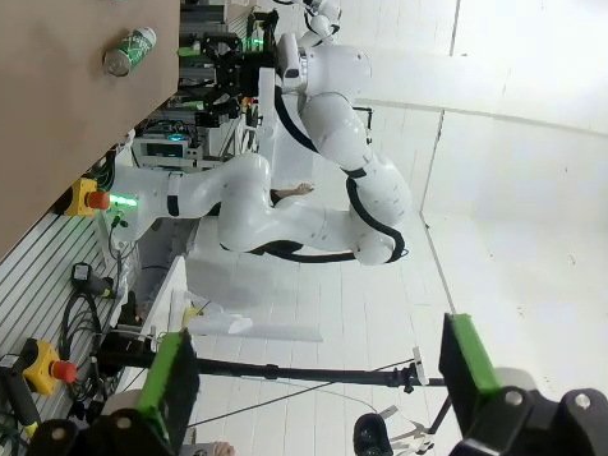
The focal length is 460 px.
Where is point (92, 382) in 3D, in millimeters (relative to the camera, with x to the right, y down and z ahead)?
(-516, 385, 1017)

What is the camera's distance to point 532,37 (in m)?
4.023

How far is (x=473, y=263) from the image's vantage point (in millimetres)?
4344

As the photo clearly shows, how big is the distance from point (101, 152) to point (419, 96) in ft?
13.654

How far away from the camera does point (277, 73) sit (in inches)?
28.01

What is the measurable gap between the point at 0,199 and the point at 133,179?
0.606 metres

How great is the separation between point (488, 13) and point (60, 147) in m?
4.450

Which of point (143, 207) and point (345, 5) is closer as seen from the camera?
point (143, 207)

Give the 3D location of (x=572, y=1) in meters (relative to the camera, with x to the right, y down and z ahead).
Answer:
(2.780, -2.276, 3.783)

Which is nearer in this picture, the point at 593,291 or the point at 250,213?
the point at 250,213

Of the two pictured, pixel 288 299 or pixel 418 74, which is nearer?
pixel 288 299

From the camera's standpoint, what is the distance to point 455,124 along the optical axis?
4.553 metres

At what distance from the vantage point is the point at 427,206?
505.2 centimetres

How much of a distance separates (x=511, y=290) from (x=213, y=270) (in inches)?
108.36

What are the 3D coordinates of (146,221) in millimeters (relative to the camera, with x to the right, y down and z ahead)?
(-386, -14, 1091)

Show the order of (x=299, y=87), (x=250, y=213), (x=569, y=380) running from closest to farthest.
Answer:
(x=299, y=87) < (x=250, y=213) < (x=569, y=380)

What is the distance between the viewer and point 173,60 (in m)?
1.046

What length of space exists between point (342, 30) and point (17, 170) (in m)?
4.147

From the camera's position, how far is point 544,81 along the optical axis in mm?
4240

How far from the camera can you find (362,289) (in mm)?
3999

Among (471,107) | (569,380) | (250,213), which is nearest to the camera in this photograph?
(250,213)

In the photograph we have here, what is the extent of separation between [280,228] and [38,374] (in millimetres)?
593

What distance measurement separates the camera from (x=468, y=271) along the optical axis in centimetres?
424.1
